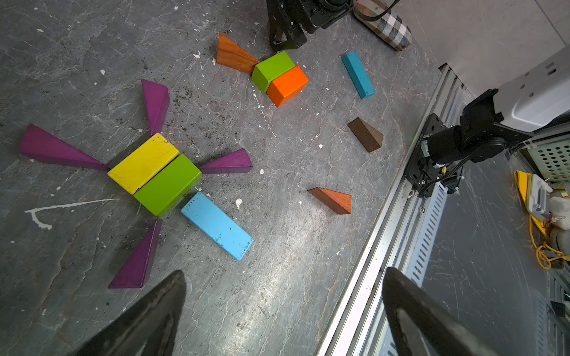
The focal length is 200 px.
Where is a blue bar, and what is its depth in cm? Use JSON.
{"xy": [217, 225], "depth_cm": 22.9}
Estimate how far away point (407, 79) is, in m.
0.47
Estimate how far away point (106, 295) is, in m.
0.19
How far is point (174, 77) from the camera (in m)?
0.26
